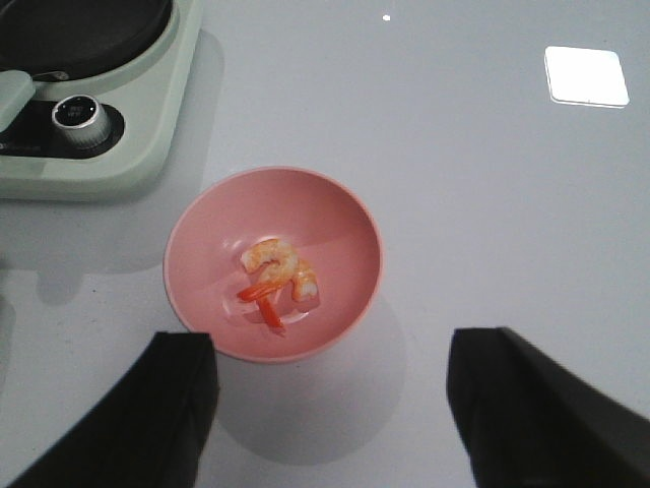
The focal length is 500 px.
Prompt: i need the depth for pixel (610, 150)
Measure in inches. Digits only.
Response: 16.9

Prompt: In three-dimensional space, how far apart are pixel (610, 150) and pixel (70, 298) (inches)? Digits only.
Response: 17.5

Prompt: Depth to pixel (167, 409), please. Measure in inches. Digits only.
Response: 3.4

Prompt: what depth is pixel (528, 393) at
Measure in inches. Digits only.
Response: 3.6

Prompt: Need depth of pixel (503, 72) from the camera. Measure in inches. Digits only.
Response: 18.8

